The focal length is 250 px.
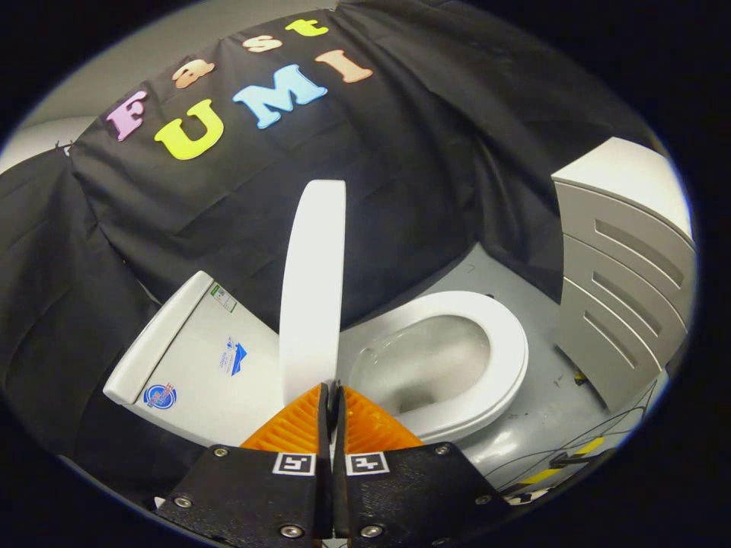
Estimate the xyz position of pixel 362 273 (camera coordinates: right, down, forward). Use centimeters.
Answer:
(-1.1, -0.2, 110.5)

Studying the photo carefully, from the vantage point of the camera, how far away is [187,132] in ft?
2.265

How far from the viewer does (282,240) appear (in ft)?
3.127

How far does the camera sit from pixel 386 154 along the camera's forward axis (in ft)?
3.130

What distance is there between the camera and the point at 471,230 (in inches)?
47.34

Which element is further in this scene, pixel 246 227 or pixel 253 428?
pixel 246 227

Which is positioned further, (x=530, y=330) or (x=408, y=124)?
(x=408, y=124)

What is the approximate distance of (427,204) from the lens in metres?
1.082

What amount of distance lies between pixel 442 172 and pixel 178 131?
4.007 feet

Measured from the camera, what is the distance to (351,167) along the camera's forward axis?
3.074 feet

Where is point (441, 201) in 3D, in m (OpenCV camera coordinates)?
(0.363, -0.391, 1.096)

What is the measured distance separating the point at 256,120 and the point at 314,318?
1070mm

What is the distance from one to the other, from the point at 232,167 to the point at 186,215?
11.35 inches

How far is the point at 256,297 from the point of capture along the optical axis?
98.4cm

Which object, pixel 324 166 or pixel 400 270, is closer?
pixel 324 166

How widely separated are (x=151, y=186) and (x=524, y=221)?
1.538 m

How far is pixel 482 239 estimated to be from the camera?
114.4 centimetres
